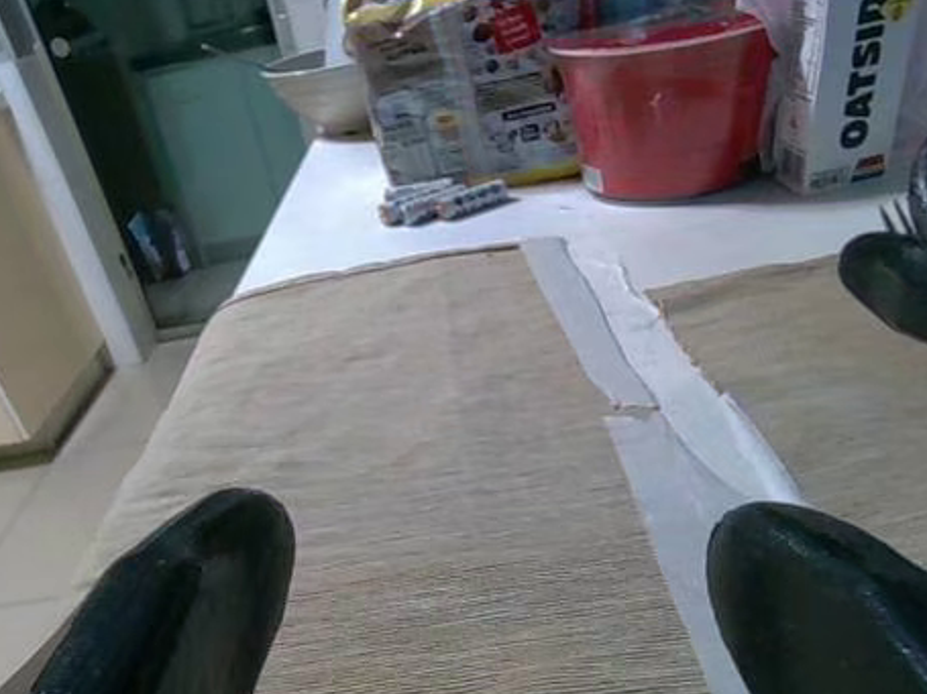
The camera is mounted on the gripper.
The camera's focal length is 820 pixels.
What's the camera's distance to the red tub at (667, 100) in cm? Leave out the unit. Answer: 42.6
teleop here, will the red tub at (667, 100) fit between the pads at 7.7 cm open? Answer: no
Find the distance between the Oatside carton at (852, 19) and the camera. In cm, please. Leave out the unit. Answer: 37.8
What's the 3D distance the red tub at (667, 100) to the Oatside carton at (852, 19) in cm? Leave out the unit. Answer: 8.9
